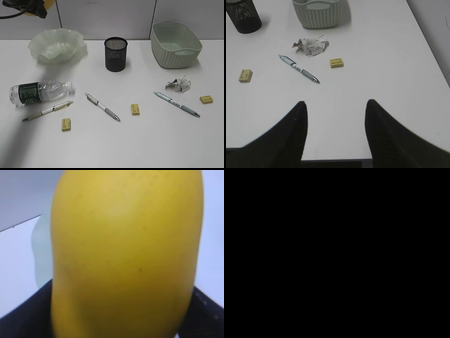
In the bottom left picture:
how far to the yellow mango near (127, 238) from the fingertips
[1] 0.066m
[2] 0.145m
1
